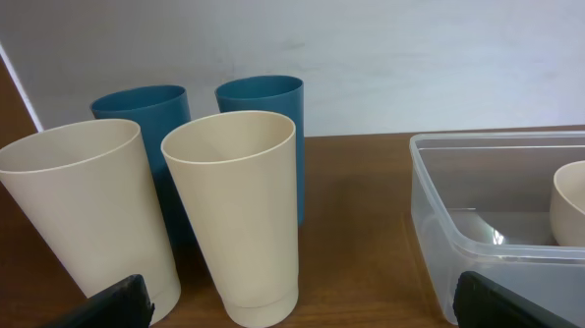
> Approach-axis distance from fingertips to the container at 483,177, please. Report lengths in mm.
260 mm.
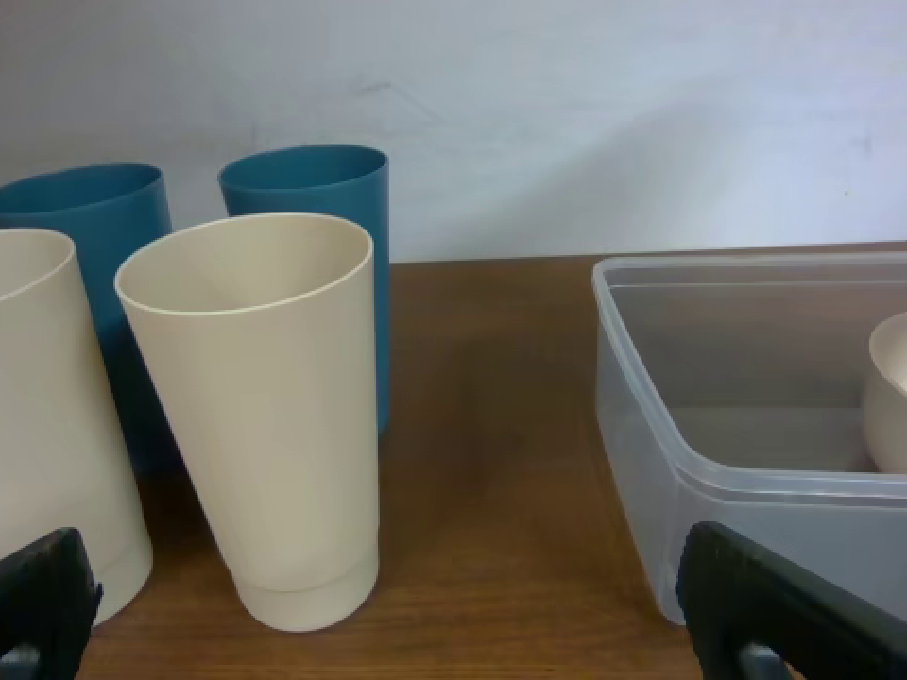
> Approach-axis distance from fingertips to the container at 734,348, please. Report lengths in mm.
260 mm.
